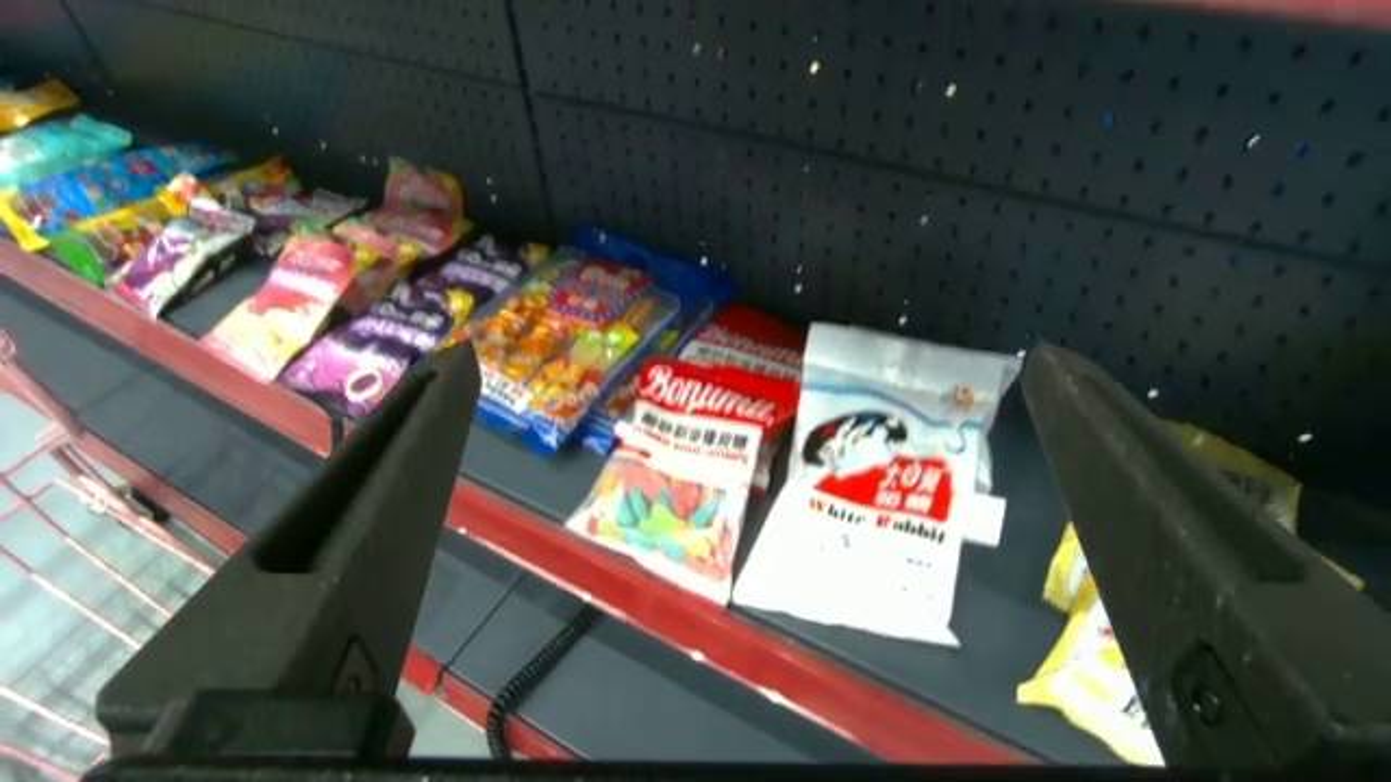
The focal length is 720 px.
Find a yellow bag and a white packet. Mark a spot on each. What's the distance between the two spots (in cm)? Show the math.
Yellow bag: at (1079, 685), depth ≈ 40.2 cm
White packet: at (881, 502), depth ≈ 47.2 cm
Difference across the image ≈ 13.1 cm
Depth difference = 47.2 − 40.2 = 7.0 cm
Total distance = √(difference across the image² + depth difference²) = √(13.1² + 7.0²) = 14.9 cm
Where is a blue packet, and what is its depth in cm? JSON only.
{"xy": [703, 285], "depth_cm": 65.1}
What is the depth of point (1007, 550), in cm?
48.6
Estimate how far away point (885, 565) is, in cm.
45.0
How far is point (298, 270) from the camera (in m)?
0.695
